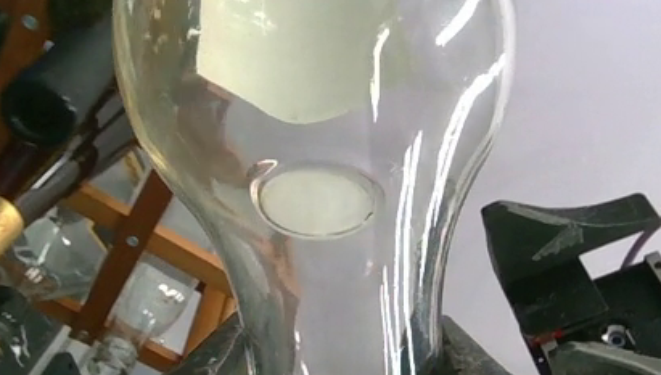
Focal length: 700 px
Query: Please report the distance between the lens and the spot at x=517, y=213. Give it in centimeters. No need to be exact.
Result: 36 centimeters
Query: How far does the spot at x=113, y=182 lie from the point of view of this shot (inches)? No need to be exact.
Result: 19 inches
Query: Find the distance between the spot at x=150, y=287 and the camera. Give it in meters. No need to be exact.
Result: 0.53 meters
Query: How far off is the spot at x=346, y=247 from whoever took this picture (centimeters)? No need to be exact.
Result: 12 centimeters
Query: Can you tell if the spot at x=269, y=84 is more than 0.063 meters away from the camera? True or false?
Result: True
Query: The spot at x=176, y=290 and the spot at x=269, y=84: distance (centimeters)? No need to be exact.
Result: 44 centimeters
